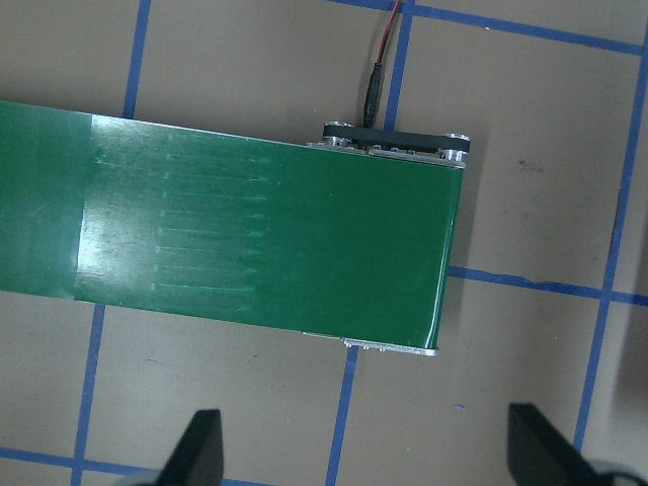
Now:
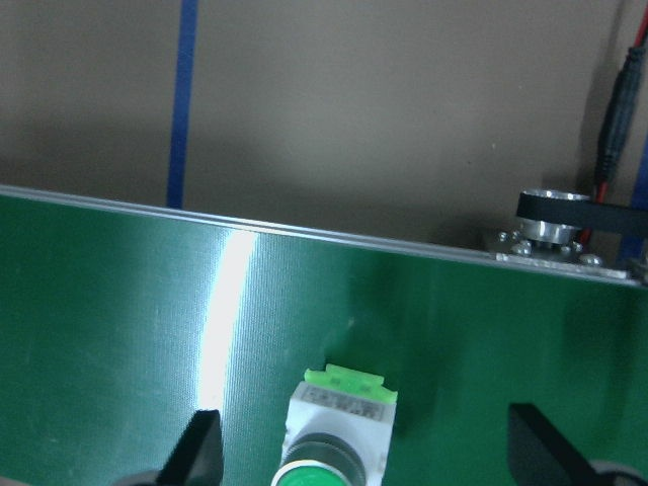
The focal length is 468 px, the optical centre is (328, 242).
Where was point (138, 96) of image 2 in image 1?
[104, 69]
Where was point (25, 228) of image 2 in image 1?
[41, 129]
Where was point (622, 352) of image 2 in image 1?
[364, 188]
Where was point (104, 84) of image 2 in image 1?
[80, 60]
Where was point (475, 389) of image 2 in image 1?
[300, 211]
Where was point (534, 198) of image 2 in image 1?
[331, 126]
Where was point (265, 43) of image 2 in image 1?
[189, 45]
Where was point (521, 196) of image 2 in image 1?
[325, 126]
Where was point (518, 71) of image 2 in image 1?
[325, 71]
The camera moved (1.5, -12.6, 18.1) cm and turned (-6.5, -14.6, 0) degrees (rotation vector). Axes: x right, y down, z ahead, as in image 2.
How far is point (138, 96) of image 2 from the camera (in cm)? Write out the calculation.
Match in image 1: (104, 69)
Lens distortion: small
Without the rotation = (104, 69) rotated by (6.5, 14.6, 0) degrees = (230, 23)
Disparity in x = 230 - 138 = 92 px
Pixels from centre = 230 - 328 = -98 px
Depth = (focal length × move right - pixels from centre × move ahead) / disparity = (468 × 1.5 - (-98) × 18.1) / 92 = (702 - (-1773.8)) / 92 = 2475.8 / 92 = 26.9 cm
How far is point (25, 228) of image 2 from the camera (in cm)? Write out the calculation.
Match in image 1: (41, 129)
Lens distortion: small
Without the rotation = (41, 129) rotated by (6.5, 14.6, 0) degrees = (180, 87)
Disparity in x = 180 - 25 = 155 px
Pixels from centre = 180 - 328 = -148 px
Depth = (focal length × move right - pixels from centre × move ahead) / disparity = (468 × 1.5 - (-148) × 18.1) / 155 = (702 - (-2678.8)) / 155 = 3380.8 / 155 = 21.8 cm
